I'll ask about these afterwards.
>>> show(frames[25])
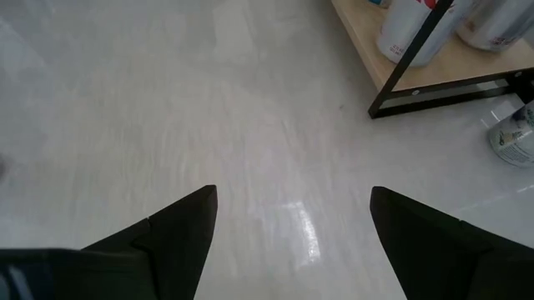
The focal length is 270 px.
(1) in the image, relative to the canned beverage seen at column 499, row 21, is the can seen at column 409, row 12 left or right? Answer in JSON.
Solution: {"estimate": "left"}
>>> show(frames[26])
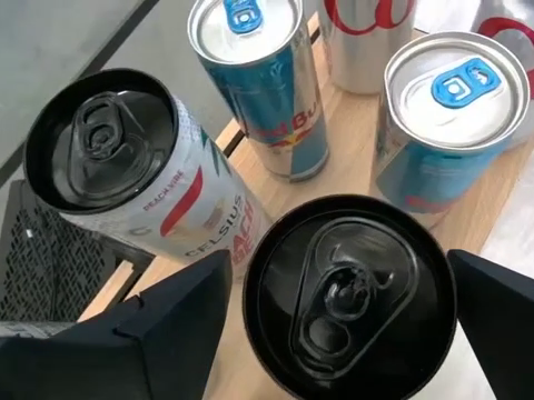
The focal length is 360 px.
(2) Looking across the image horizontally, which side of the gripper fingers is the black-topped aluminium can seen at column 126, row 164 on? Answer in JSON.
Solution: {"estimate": "left"}
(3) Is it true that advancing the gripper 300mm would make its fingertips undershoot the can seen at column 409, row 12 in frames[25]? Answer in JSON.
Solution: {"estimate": false}
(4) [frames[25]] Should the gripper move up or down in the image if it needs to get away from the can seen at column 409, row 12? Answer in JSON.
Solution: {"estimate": "down"}
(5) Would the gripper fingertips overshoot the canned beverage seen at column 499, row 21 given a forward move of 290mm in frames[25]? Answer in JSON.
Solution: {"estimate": true}
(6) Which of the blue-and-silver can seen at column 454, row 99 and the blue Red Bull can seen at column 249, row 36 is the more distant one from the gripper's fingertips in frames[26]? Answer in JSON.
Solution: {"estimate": "blue Red Bull can"}
